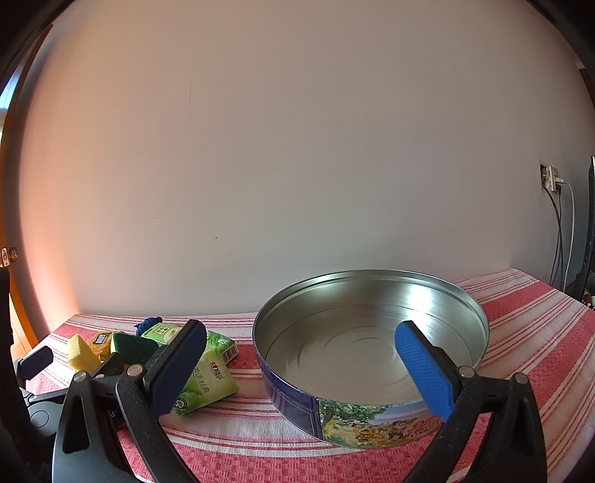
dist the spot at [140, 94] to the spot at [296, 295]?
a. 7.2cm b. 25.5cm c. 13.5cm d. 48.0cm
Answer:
d. 48.0cm
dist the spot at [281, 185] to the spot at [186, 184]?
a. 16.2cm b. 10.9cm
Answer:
a. 16.2cm
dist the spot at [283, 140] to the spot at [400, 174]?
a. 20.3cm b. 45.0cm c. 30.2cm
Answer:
a. 20.3cm
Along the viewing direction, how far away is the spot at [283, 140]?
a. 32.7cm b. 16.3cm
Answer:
a. 32.7cm
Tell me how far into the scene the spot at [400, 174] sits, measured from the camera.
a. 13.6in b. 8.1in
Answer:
a. 13.6in
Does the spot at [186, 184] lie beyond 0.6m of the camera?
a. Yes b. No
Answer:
b. No
